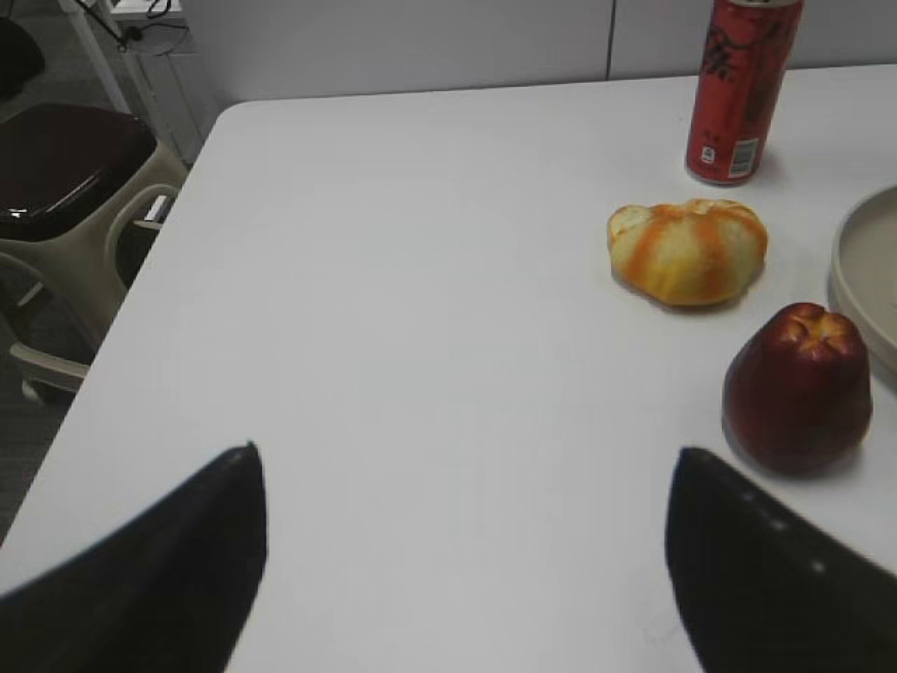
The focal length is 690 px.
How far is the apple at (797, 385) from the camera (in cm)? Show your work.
Physical size ≈ 9.1 cm
Edge pixels: (797, 303), (797, 477)
Apparent size = 477 - 303 = 174 px
Distance from the camera = focal length × physical size / apparent size = 690 × 9.1 / 174 = 36.1 cm
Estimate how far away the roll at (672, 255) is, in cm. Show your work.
Physical size ≈ 9.8 cm
Edge pixels: (609, 261), (767, 248)
Apparent size = √((767 - 609)² + (261 - 248)²) = 159 px
Distance from the camera = focal length × physical size / apparent size = 690 × 9.8 / 159 = 42.5 cm
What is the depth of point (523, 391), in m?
0.415
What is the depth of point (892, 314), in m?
0.423
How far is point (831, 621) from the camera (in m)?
0.072
